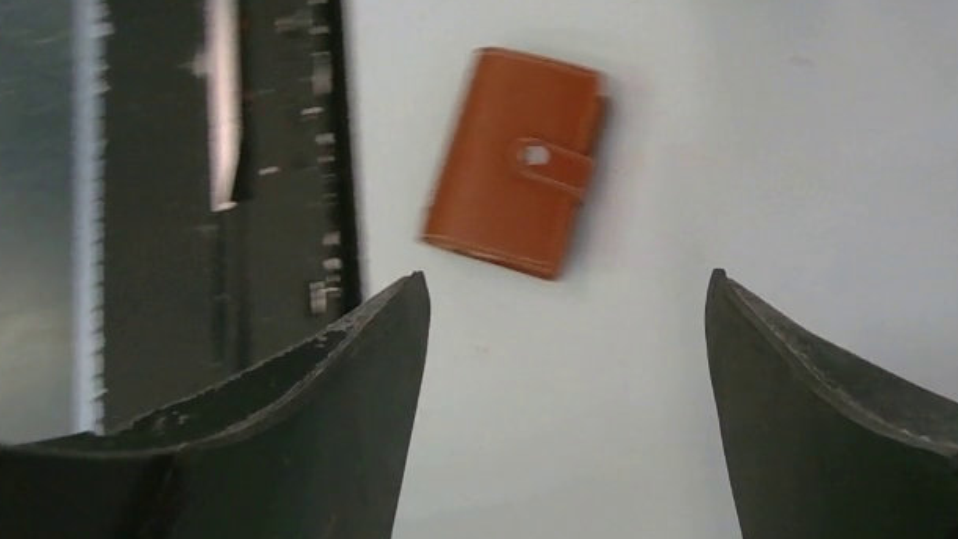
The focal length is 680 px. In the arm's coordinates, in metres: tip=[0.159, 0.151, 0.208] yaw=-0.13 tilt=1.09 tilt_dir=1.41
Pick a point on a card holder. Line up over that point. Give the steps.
Card holder: pixel (514, 181)
Spot straight below the gripper: (549, 328)
Error right in the image ≈ -0.018 m
Error up in the image ≈ 0.069 m
Image right, in the arm's axes = (cos(yaw), sin(yaw)) = (cos(-0.13), sin(-0.13)) = (0.992, -0.130)
Image up, in the arm's axes = (-sin(yaw), cos(yaw)) = (0.130, 0.992)
Move = error right · image right + error up · image up = -0.018 · (0.992, -0.130) + 0.069 · (0.130, 0.992) = (-0.009, 0.071) m
New position = tip + move = (0.159, 0.151) + (-0.009, 0.071) = (0.150, 0.222) m
Length of the move = √((-0.009)² + 0.071²) = 0.072 m
Lined up already (within 0.02 m)? 0.072 ≥ 0.02, so no
